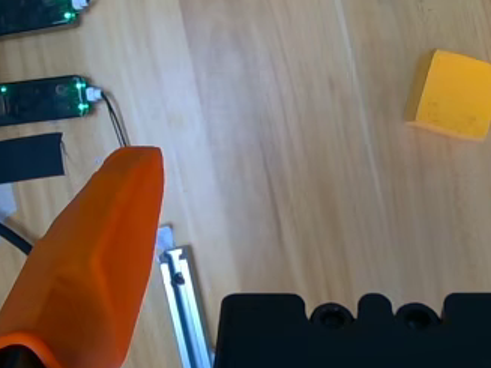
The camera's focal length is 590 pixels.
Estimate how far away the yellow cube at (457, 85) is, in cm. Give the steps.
Real size ≈ 4.2 cm
Endpoints: (443, 133), (466, 55)
Apparent size = √((466 - 443)² + (133 - 55)²) = 81 px
Distance = focal length · real size / apparent size = 590 · 4.2 / 81 = 30.6 cm
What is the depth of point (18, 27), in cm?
32.4
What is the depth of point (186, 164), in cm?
34.2
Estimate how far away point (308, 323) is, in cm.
7.8
